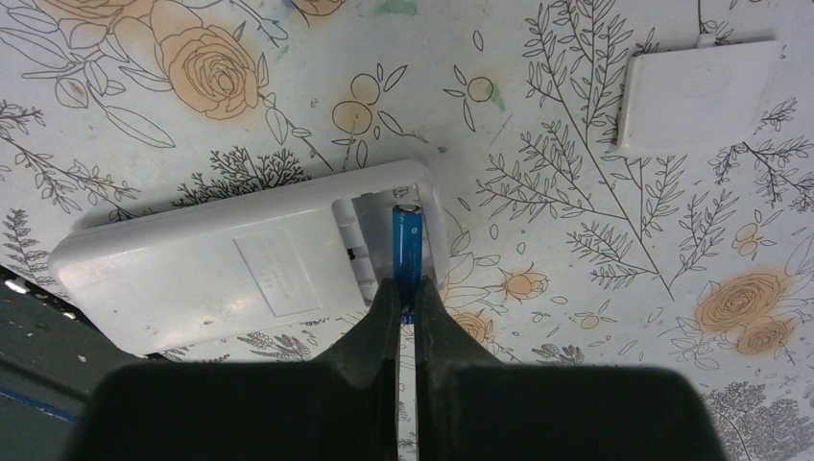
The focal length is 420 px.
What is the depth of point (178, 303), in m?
0.15
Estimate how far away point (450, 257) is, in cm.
17.2
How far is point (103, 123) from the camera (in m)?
0.13
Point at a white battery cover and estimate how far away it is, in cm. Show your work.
Location: (697, 94)
Endpoints: (699, 42), (699, 153)
Apparent size = 153 - 42 = 111 px
Real size ~ 3.7 cm
Distance = focal length * real size / apparent size = 420 * 3.7 / 111 = 14.0 cm
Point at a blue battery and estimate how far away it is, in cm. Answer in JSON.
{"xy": [407, 245], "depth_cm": 13.7}
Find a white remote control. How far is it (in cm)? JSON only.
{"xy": [221, 279], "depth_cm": 14.4}
